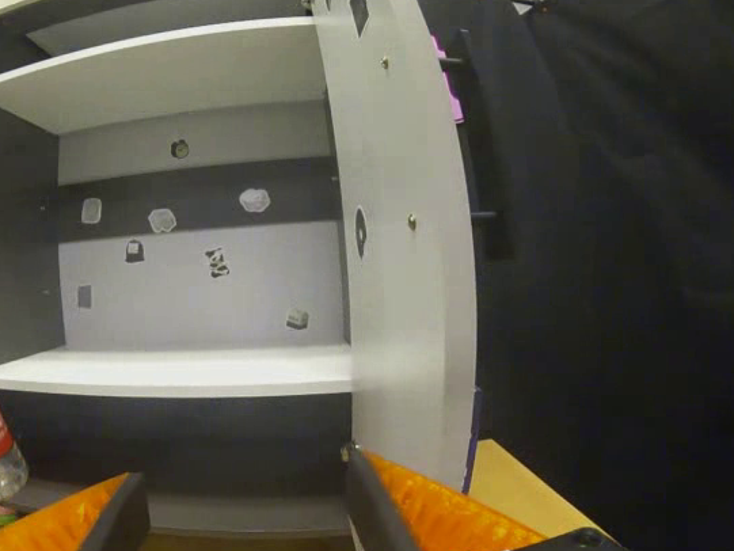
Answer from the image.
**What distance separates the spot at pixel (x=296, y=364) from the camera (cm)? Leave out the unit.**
53.1

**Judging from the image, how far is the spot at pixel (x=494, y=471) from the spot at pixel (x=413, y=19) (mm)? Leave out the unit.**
959

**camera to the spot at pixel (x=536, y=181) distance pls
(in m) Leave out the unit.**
0.952

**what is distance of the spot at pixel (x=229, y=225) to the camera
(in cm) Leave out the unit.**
70.3

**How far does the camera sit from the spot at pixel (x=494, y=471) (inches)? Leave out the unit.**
33.9

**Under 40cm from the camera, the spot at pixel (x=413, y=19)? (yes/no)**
yes

